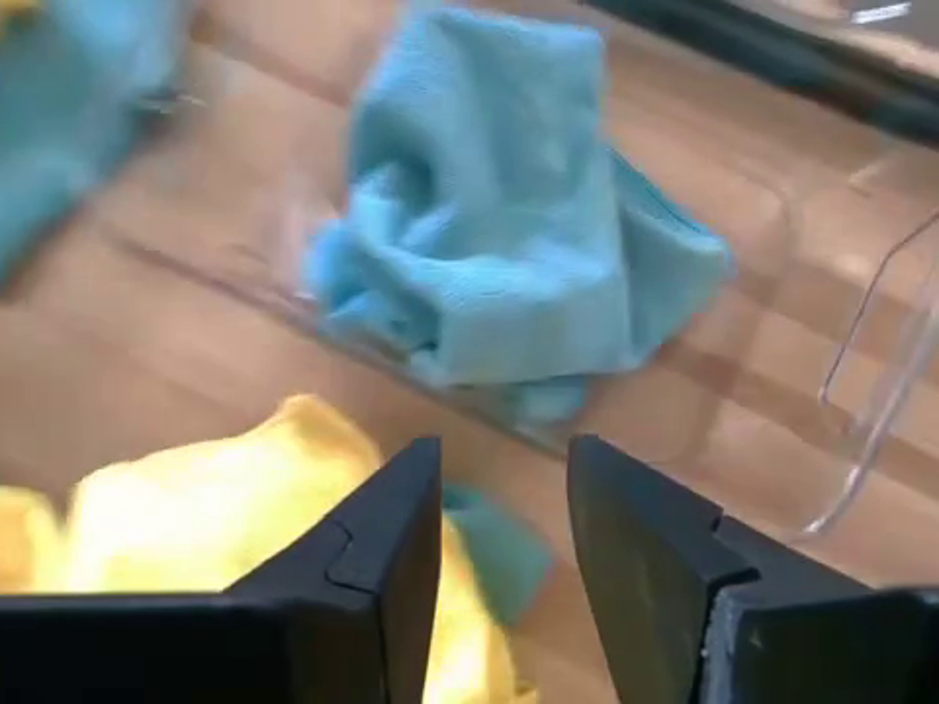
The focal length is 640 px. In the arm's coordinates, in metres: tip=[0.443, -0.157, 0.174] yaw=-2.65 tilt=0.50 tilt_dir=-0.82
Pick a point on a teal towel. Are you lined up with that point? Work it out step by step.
Teal towel: pixel (4, 163)
Spot straight below the gripper: (531, 443)
Error right in the picture ≈ -0.250 m
Error up in the picture ≈ 0.132 m
Picture right, in the arm's axes = (cos(yaw), sin(yaw)) = (cos(-2.65), sin(-2.65)) = (-0.882, -0.472)
Picture up, in the arm's axes = (-sin(yaw), cos(yaw)) = (0.472, -0.882)
Move = error right * picture right + error up * picture up = -0.250 * (-0.882, -0.472) + 0.132 * (0.472, -0.882) = (0.283, 0.002) m
Goal = tip + move = (0.443, -0.157) + (0.283, 0.002) = (0.726, -0.155) m
Distance to move = sqrt(0.283^2 + 0.002^2) = 0.283 m
Lined up (within 0.02 m)? 0.283 >= 0.02, so no
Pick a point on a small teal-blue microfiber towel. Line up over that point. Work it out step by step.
Small teal-blue microfiber towel: pixel (513, 263)
Spot straight below the gripper: (531, 443)
Error right in the picture ≈ -0.005 m
Error up in the picture ≈ 0.065 m
Picture right, in the arm's axes = (cos(yaw), sin(yaw)) = (cos(-2.65), sin(-2.65)) = (-0.882, -0.472)
Picture up, in the arm's axes = (-sin(yaw), cos(yaw)) = (0.472, -0.882)
Move = error right * picture right + error up * picture up = -0.005 * (-0.882, -0.472) + 0.065 * (0.472, -0.882) = (0.035, -0.055) m
Goal = tip + move = (0.443, -0.157) + (0.035, -0.055) = (0.478, -0.212) m
Distance to move = sqrt(0.035^2 + (-0.055)^2) = 0.065 m
Lined up before the move (within 0.02 m)? 0.065 >= 0.02, so no
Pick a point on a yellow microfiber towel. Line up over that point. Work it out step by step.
Yellow microfiber towel: pixel (188, 515)
Spot straight below the gripper: (531, 443)
Error right in the picture ≈ -0.124 m
Error up in the picture ≈ -0.026 m
Picture right, in the arm's axes = (cos(yaw), sin(yaw)) = (cos(-2.65), sin(-2.65)) = (-0.882, -0.472)
Picture up, in the arm's axes = (-sin(yaw), cos(yaw)) = (0.472, -0.882)
Move = error right * picture right + error up * picture up = -0.124 * (-0.882, -0.472) + (-0.026) * (0.472, -0.882) = (0.097, 0.081) m
Goal = tip + move = (0.443, -0.157) + (0.097, 0.081) = (0.540, -0.076) m
Distance to move = sqrt(0.097^2 + 0.081^2) = 0.126 m
Lined up before the move (within 0.02 m)? 0.126 >= 0.02, so no
